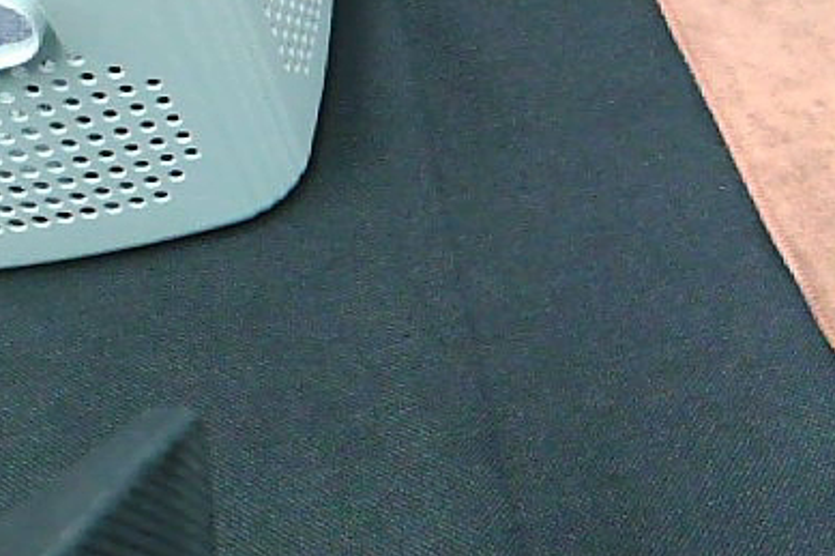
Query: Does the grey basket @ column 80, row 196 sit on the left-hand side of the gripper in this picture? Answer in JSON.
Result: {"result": true}
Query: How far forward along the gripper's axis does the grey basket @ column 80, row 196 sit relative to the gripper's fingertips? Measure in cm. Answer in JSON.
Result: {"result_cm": 30.6}
